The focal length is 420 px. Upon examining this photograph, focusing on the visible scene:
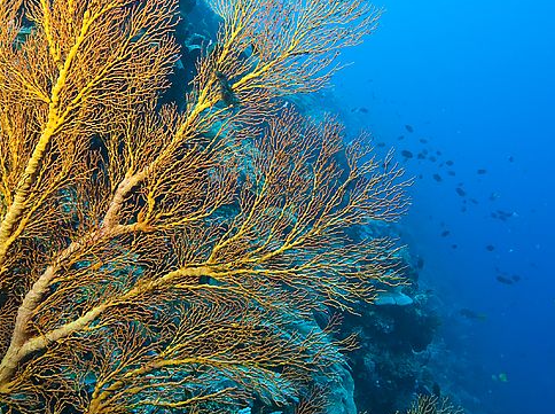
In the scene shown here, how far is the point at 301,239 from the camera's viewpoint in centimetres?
377

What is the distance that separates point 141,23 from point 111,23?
0.91 ft

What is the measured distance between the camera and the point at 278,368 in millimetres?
5416

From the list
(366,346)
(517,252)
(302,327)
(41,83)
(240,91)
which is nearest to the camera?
(41,83)

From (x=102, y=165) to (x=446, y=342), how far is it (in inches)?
1064

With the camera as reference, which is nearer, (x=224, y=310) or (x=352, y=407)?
(x=224, y=310)

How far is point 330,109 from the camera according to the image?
104 ft

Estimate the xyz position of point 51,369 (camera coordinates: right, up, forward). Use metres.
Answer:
(-2.04, -1.47, 3.79)

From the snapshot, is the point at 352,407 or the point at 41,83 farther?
the point at 352,407

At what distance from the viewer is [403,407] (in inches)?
372

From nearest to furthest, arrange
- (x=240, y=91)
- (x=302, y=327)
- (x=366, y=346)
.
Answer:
(x=240, y=91) < (x=302, y=327) < (x=366, y=346)

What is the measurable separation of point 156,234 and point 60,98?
1.35 m

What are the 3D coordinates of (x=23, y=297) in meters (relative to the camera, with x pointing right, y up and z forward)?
(-2.18, -0.78, 3.60)

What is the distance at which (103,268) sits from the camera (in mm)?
3726

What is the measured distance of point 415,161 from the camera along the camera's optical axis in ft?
198

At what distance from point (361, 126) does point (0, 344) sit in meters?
37.8

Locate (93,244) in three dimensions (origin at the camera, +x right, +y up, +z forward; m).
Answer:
(-1.50, -0.31, 3.42)

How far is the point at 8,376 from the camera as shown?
3.31 metres

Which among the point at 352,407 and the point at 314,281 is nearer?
the point at 314,281

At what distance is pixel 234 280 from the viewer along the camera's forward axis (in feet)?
12.0

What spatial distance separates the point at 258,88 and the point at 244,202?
1233 millimetres

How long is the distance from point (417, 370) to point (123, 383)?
36.2ft

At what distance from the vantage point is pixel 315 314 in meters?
8.83
